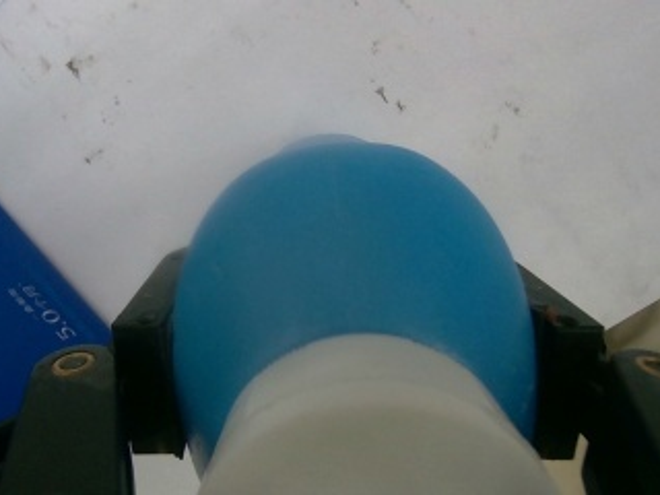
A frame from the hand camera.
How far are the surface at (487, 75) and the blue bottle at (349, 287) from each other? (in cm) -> 17.3 cm
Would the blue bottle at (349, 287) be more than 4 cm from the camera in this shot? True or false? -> true
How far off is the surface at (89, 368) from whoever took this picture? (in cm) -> 6.9 cm
